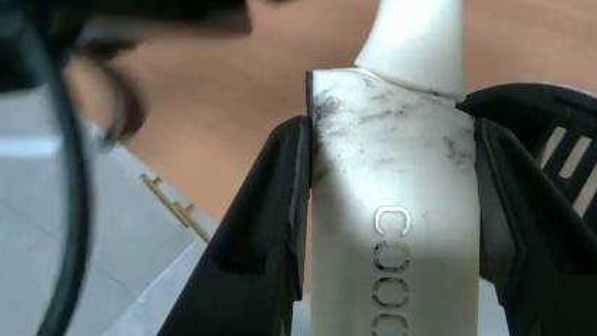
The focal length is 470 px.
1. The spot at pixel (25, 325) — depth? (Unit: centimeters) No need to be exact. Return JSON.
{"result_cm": 117}
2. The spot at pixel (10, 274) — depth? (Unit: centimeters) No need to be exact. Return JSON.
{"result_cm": 109}
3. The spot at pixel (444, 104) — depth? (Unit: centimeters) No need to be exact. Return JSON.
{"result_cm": 12}
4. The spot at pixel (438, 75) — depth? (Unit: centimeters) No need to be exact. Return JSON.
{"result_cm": 12}
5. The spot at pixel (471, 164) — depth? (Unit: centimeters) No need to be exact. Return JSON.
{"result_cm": 12}
